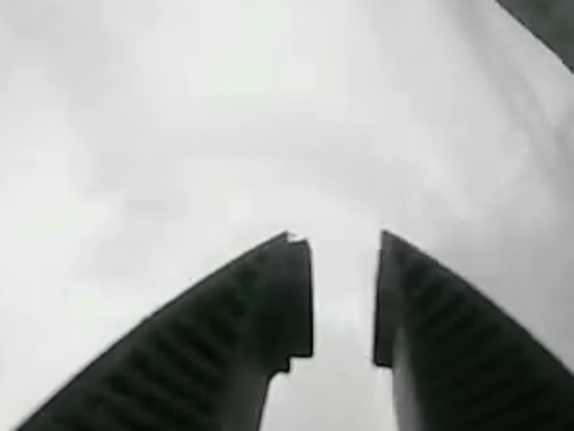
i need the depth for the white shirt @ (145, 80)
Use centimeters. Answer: about 16.9 cm
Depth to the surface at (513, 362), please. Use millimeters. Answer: about 105 mm
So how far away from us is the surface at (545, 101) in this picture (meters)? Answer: about 0.163 m
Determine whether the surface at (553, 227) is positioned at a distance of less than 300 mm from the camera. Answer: yes
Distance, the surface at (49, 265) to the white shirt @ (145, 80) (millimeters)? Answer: about 42 mm
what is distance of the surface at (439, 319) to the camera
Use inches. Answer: about 4.5 in
